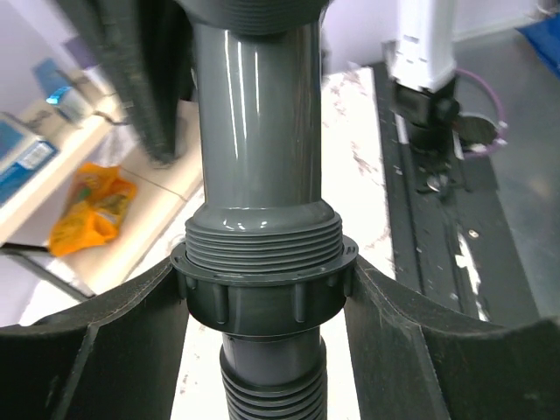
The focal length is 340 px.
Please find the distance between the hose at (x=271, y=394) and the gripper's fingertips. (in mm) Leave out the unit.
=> 53
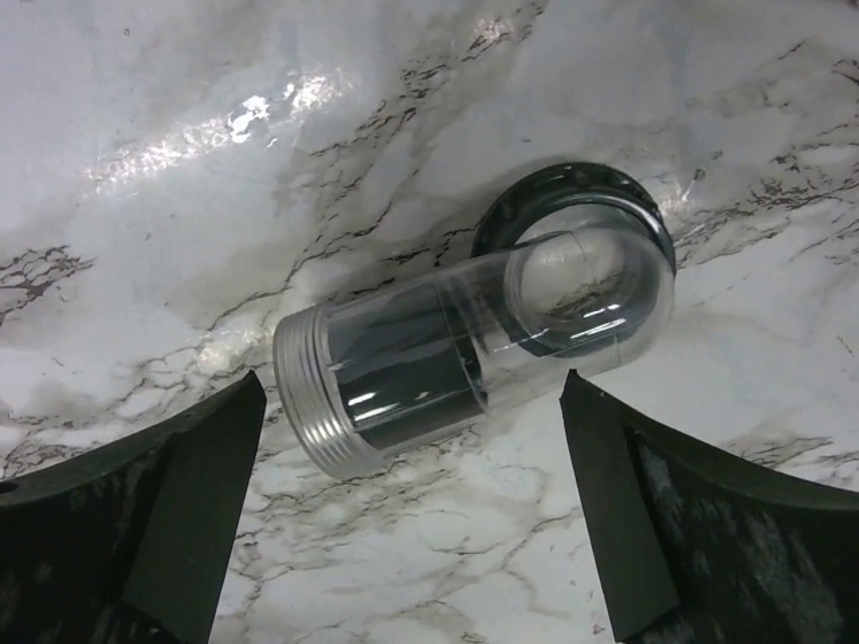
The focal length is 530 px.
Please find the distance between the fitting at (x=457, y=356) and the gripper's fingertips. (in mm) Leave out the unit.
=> 17
